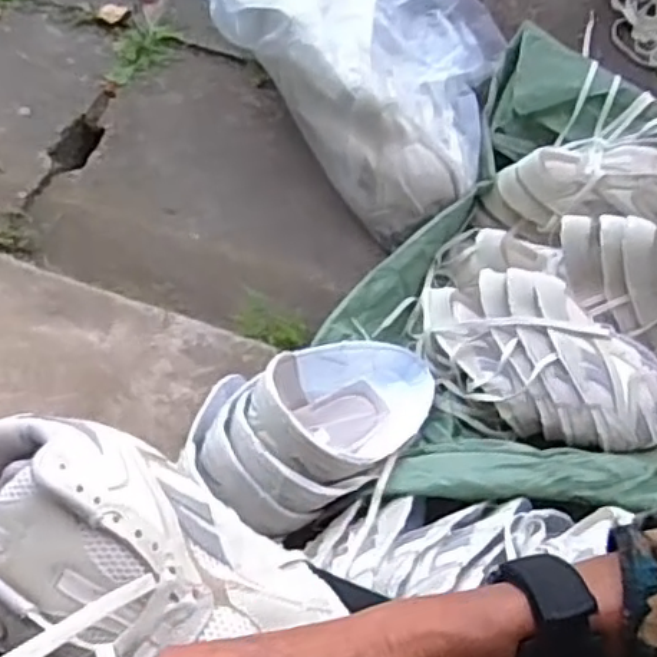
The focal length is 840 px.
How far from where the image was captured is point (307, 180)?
3.621ft

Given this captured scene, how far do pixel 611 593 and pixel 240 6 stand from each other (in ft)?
3.117

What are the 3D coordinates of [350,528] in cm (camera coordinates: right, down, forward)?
(2.2, 19.1, 77.7)

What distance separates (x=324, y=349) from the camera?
2.844 feet

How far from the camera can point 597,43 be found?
1.124 m

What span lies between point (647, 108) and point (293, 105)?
0.439 meters

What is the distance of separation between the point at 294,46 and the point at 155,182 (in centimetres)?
25.6

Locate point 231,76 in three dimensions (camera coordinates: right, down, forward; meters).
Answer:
(-0.127, -0.338, 1.214)

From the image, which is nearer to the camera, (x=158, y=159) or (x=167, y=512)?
(x=167, y=512)

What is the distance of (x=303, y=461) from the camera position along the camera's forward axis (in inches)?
30.60

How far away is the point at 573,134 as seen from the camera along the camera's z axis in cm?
102.8

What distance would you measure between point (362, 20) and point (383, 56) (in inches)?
2.20

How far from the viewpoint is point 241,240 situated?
1067 millimetres

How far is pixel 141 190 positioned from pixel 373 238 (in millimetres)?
317

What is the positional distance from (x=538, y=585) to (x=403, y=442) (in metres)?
0.537

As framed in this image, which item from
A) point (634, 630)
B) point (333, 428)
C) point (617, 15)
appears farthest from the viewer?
point (617, 15)

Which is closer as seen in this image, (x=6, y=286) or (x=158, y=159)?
(x=6, y=286)

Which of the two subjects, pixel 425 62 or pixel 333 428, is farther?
pixel 425 62

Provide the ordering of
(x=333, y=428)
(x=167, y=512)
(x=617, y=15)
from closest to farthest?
(x=167, y=512)
(x=333, y=428)
(x=617, y=15)

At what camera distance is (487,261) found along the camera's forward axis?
91.2 centimetres

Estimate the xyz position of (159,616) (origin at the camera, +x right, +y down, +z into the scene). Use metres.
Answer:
(-0.077, 0.135, 0.385)

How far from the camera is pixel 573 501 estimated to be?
0.793 m

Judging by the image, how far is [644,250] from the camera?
820mm
